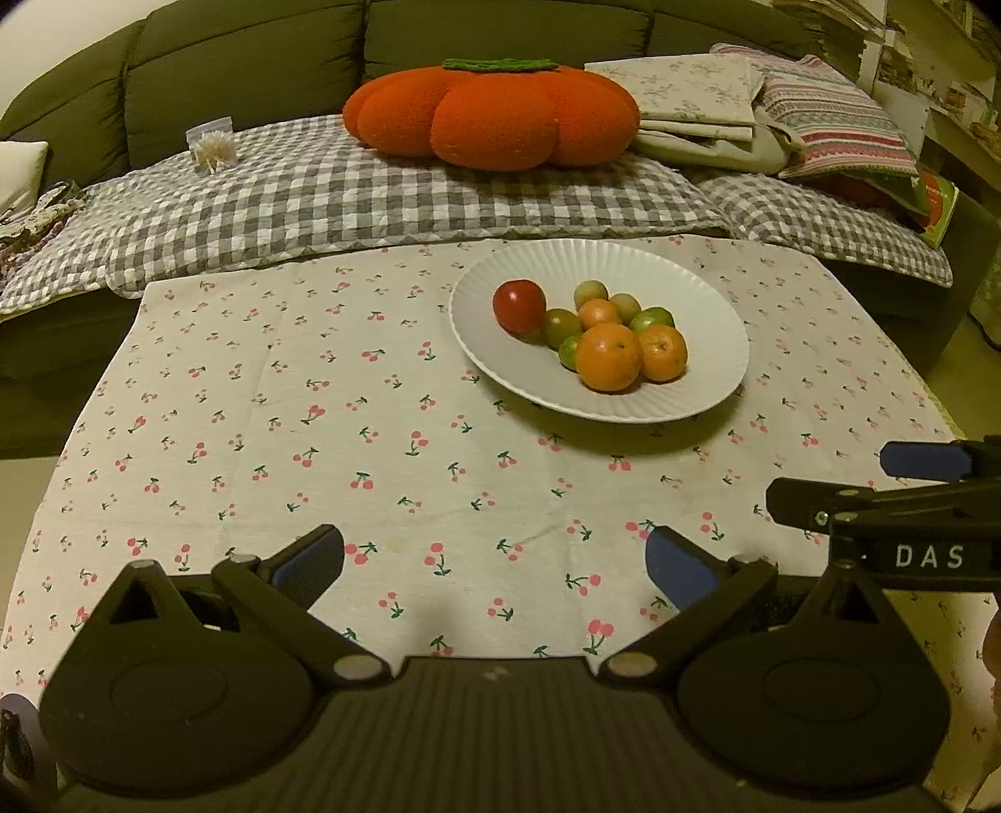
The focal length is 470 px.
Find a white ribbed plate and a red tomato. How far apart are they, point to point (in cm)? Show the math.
White ribbed plate: at (711, 326), depth ≈ 31.7 cm
Red tomato: at (519, 300), depth ≈ 30.4 cm
Offset in the image plane ≈ 14.5 cm
Depth offset = 31.7 - 30.4 = 1.3 cm
Total distance = √(offset in the image plane² + depth offset²) = √(14.5² + 1.3²) = 14.6 cm
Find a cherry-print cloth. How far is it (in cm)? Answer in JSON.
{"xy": [258, 408], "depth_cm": 29.7}
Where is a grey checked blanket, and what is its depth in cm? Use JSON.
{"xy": [304, 193], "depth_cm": 42.0}
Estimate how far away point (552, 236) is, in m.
0.446
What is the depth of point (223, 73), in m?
0.632
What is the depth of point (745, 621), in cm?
7.3
